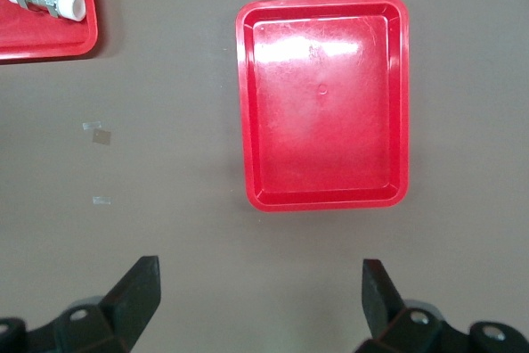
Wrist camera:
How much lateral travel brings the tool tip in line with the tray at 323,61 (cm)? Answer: 7.3 cm right
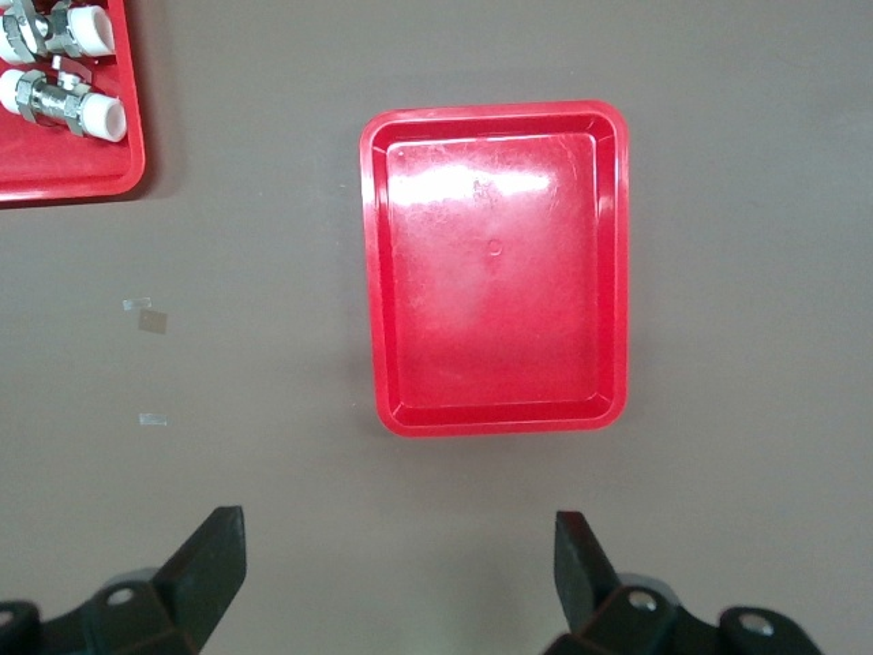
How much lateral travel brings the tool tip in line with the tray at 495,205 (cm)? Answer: 7.2 cm right
